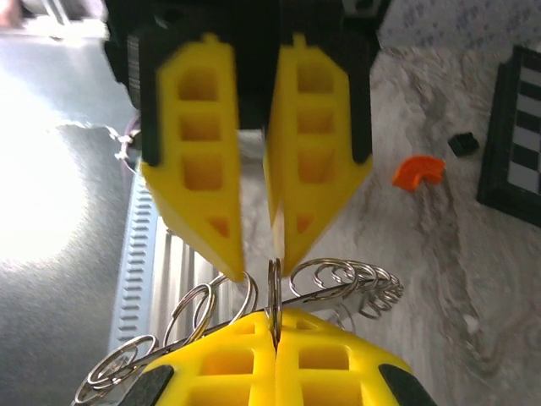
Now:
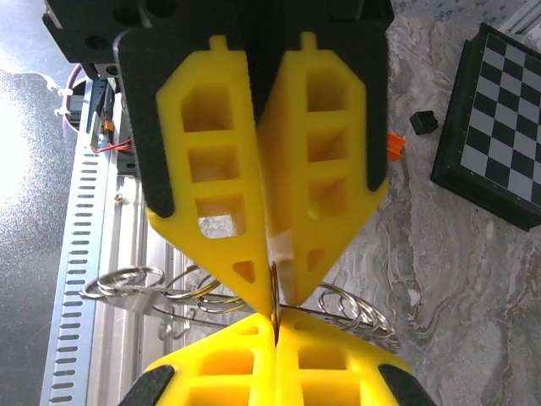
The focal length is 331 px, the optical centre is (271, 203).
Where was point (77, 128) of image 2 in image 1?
[134, 170]
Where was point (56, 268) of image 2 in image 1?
[114, 295]
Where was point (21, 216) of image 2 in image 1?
[86, 248]
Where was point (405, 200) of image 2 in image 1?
[451, 223]
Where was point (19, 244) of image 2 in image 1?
[84, 273]
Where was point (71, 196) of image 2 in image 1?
[128, 229]
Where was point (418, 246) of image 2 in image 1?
[471, 269]
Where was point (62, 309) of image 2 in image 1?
[118, 334]
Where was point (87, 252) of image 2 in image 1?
[141, 279]
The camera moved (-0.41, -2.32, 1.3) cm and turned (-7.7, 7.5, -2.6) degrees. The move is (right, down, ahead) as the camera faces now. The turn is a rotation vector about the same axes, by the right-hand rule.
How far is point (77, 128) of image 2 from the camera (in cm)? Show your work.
Match in image 1: (134, 170)
Lens distortion: small
Corrected for the turn = (134, 170) rotated by (7.7, -7.5, 2.6) degrees = (79, 112)
Shift in y = 112 − 128 = -16 px
Pixels from centre = 112 − 203 = -91 px
Depth = (focal length × move down − pixels from centre × move ahead) / shift = (331 × (-2.32) − (-91) × 1.3) / (-16) = (-767.92 − (-118.3)) / (-16) = -649.62 / (-16) = 40.6 cm
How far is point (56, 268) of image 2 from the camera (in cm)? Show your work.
Match in image 1: (114, 295)
Lens distortion: small
Corrected for the turn = (114, 295) rotated by (7.7, -7.5, 2.6) degrees = (59, 245)
Shift in y = 245 − 268 = -23 px
Pixels from centre = 245 − 203 = 42 px
Depth = (focal length × move down − pixels from centre × move ahead) / shift = (331 × (-2.32) − 42 × 1.3) / (-23) = (-767.92 − 54.6) / (-23) = -822.52 / (-23) = 35.8 cm
